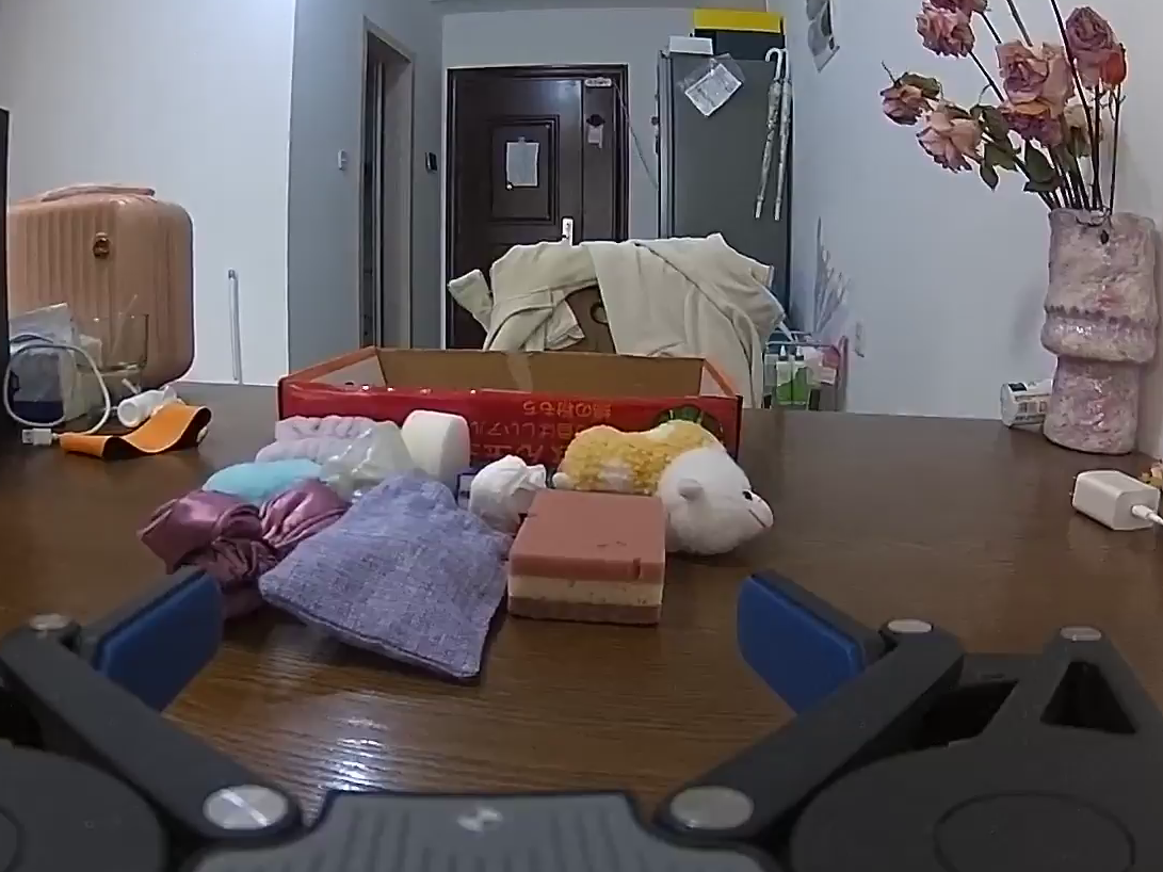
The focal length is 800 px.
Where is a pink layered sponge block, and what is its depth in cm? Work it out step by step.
Location: (592, 559)
Edge pixels: (511, 552), (665, 562)
Size in pixels = √((665 − 511)² + (562 − 552)²) = 154 px
Actual size ≈ 6.8 cm
Distance = focal length × actual size ÷ size in pixels = 800 × 6.8 ÷ 154 = 35.3 cm
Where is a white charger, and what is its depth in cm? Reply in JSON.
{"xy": [1114, 498], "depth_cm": 40.9}
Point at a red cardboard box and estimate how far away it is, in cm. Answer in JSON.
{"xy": [511, 403], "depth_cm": 53.4}
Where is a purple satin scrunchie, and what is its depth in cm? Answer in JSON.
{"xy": [225, 535], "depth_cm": 32.3}
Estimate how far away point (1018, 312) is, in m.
0.973
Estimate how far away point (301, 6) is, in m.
2.961
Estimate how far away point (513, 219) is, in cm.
505.2
